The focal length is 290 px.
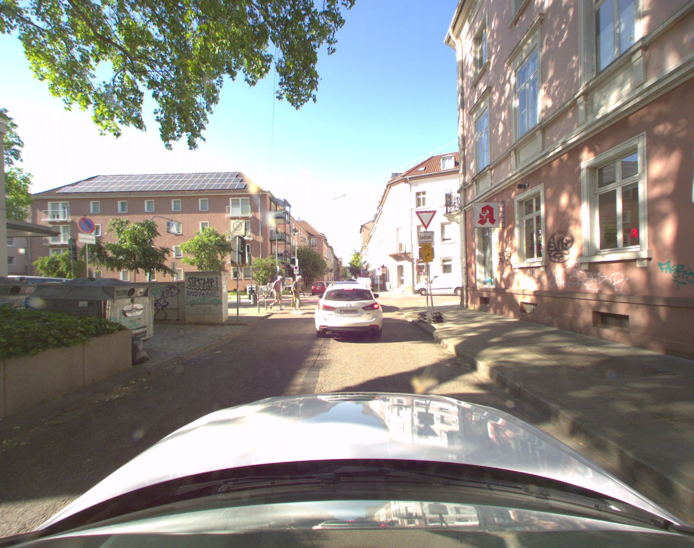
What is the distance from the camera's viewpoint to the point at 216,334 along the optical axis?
8.86 m

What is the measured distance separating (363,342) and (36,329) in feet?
18.7

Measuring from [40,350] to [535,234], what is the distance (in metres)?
10.4

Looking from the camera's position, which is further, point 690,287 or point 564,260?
point 564,260

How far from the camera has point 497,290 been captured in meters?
9.77

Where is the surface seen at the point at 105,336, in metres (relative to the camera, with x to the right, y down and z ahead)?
(-4.04, 1.04, 4.90)

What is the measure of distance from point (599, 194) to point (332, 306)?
6.34 meters

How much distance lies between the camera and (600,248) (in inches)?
238

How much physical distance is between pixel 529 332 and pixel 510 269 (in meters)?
3.02

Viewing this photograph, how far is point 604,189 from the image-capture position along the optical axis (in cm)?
589

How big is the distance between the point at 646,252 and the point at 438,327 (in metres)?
4.61

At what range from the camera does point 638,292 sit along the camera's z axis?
5.05m

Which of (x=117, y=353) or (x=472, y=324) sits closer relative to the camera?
(x=117, y=353)

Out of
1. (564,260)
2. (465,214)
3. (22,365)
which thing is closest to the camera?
(22,365)

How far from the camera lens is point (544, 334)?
6.30m

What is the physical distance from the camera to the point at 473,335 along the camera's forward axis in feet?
22.5

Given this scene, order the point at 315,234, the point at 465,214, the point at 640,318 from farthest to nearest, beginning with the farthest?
the point at 315,234 → the point at 465,214 → the point at 640,318

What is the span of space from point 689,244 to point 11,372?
916 centimetres

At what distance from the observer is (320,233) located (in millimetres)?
76526

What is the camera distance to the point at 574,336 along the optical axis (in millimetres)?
5991

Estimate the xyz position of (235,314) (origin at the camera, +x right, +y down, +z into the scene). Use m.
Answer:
(-4.83, 1.76, 12.70)

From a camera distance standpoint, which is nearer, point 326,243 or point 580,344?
point 580,344

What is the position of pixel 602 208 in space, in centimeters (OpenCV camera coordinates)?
(541, -137, 616)
